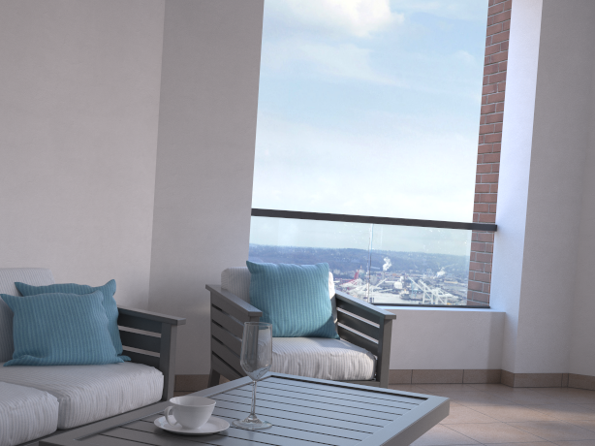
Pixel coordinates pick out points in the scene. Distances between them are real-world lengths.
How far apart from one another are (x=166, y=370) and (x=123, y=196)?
1330 millimetres

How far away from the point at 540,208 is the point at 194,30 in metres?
2.62

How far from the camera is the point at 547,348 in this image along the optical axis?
19.5ft

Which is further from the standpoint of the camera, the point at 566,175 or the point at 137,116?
the point at 566,175

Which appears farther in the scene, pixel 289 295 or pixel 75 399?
pixel 289 295

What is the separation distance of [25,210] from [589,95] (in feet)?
12.9

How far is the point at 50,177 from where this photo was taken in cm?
409

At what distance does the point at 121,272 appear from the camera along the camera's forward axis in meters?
4.65

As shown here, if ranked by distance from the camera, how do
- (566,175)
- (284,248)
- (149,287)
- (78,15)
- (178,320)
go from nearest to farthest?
(178,320)
(78,15)
(149,287)
(284,248)
(566,175)

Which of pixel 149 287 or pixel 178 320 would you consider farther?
pixel 149 287

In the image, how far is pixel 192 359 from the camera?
501 centimetres

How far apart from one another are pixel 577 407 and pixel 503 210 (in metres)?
1.48

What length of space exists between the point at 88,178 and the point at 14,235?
0.60 metres

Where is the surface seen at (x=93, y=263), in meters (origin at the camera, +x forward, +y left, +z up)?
(4.42, 1.06, -0.21)

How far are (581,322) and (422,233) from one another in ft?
4.19

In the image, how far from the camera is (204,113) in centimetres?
500

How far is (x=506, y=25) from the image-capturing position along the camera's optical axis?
620 centimetres

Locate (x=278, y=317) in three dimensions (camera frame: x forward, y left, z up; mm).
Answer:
(4545, 101, -502)

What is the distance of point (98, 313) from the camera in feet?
11.6

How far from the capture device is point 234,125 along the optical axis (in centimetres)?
507

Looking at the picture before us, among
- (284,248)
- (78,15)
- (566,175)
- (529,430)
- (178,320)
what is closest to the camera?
(178,320)

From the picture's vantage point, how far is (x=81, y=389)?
310 centimetres

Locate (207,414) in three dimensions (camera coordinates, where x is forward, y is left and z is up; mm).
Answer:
(2259, 238, -508)
